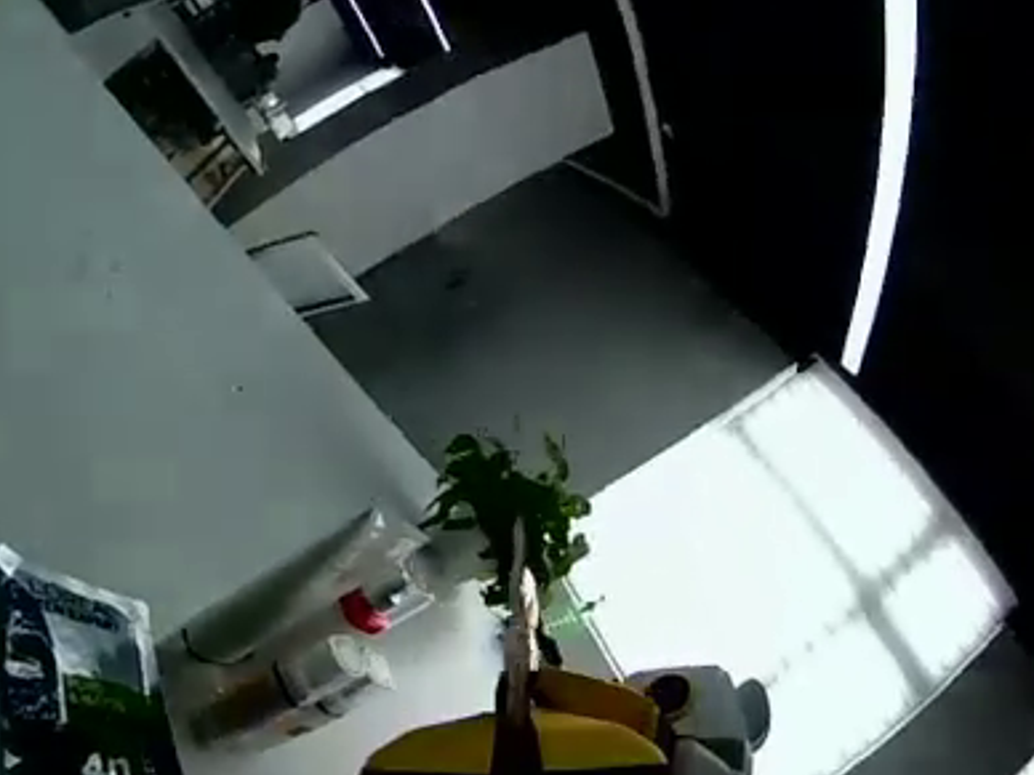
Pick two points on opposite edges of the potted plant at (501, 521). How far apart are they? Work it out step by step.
Real span: about 29.2 cm
Endpoints: (425, 519), (571, 524)
Span in pixels = sqrt((571 - 425)^2 + (524 - 519)^2) = 146 px
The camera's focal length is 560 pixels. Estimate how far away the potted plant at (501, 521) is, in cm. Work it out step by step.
Depth = focal length * real span / span in pixels = 560 * 29.2 / 146 = 112.0 cm
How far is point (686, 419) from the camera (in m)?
2.752
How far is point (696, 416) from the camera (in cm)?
273.8
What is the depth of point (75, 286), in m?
0.400
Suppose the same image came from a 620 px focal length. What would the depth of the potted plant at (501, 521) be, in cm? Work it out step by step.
Depth = focal length * real span / span in pixels = 620 * 29.2 / 146 = 124.0 cm
